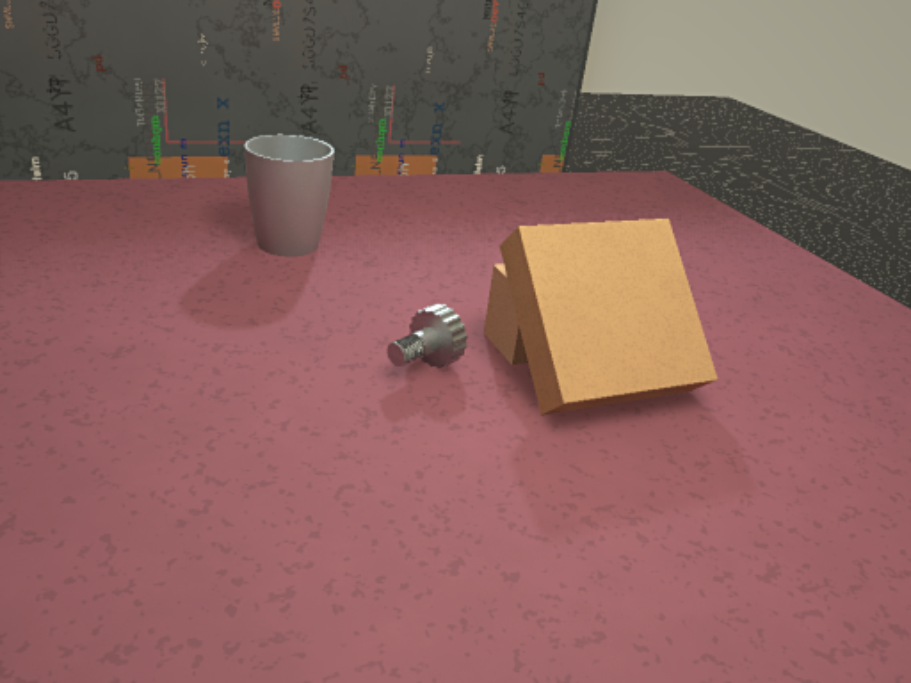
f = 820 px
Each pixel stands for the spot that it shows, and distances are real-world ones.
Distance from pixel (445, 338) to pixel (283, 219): 23.8cm
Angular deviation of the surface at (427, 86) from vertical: 0°
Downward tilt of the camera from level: 29°
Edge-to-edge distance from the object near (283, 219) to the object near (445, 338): 19.0cm
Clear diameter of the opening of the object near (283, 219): 7.8cm
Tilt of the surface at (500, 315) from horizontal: 90°
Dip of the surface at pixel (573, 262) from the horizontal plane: 42°
